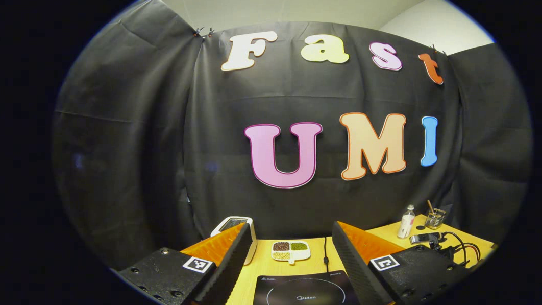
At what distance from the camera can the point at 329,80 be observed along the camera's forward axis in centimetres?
60.8

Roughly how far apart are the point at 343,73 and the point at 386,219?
0.86 meters

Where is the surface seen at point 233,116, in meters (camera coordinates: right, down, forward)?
(-0.166, -0.175, 0.684)

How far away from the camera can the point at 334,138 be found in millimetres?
621

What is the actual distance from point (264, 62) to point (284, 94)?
22.5cm

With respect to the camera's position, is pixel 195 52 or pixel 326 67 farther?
pixel 195 52

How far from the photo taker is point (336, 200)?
64.6 cm

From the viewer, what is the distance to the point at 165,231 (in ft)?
1.74

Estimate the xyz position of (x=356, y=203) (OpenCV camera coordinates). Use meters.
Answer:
(0.384, 0.266, 0.635)

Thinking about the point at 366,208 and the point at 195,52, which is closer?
the point at 366,208

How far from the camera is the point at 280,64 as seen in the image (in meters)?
0.64

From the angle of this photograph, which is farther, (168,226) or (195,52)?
(195,52)

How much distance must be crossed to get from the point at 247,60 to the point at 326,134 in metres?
0.56

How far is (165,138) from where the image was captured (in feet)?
1.98

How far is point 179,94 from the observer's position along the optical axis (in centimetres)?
66.1

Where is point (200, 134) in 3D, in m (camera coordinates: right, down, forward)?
(-0.330, -0.095, 0.710)

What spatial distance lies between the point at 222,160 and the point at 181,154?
218 mm

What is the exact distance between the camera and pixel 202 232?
2.473ft

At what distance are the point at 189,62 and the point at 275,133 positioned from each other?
2.210ft

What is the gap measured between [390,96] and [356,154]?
1.182 feet

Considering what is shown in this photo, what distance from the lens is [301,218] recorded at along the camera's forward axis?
0.68 meters
